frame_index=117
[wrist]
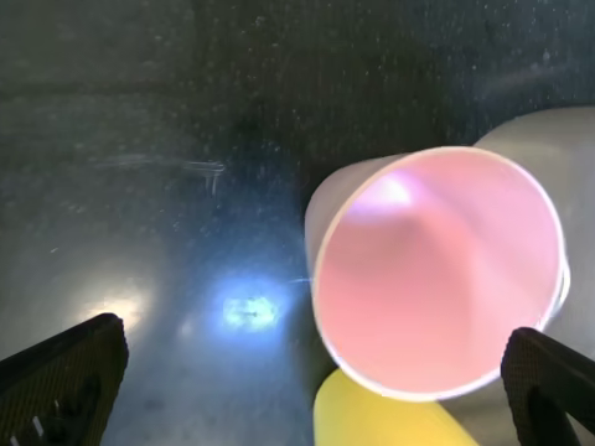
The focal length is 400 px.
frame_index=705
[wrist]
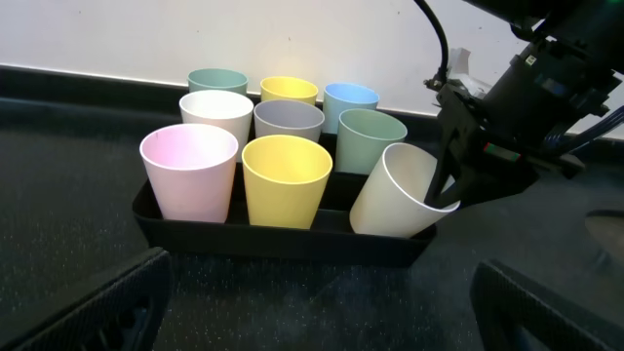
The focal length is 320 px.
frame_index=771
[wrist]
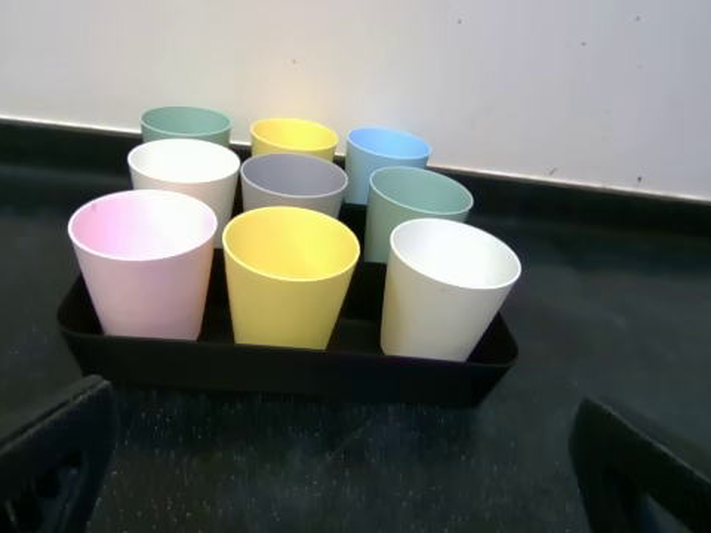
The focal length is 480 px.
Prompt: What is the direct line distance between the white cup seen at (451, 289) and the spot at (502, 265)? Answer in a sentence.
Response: The 3D distance between the white cup seen at (451, 289) and the spot at (502, 265) comes to 5.7 cm.

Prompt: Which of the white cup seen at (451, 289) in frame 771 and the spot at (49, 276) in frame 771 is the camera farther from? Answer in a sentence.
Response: Out of the white cup seen at (451, 289) in frame 771 and the spot at (49, 276) in frame 771, the one further from the camera is the spot at (49, 276) in frame 771.

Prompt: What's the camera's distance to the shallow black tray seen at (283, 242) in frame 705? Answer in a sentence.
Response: The camera is separated from the shallow black tray seen at (283, 242) in frame 705 by 26.9 cm.

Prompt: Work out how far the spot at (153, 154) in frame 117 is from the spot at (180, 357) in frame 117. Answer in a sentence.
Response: From the spot at (153, 154) in frame 117 to the spot at (180, 357) in frame 117 it is 9.9 cm.

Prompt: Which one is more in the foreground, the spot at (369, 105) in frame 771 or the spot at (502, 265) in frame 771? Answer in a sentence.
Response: Weighing the spot at (369, 105) in frame 771 against the spot at (502, 265) in frame 771 for camera distance, the nearer is the spot at (502, 265) in frame 771.

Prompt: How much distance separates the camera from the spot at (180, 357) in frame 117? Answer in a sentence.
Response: The camera depth at the spot at (180, 357) in frame 117 is 19.7 cm.

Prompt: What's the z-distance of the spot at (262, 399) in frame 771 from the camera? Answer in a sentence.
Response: The photo places the spot at (262, 399) in frame 771 at a depth of 28.1 cm.

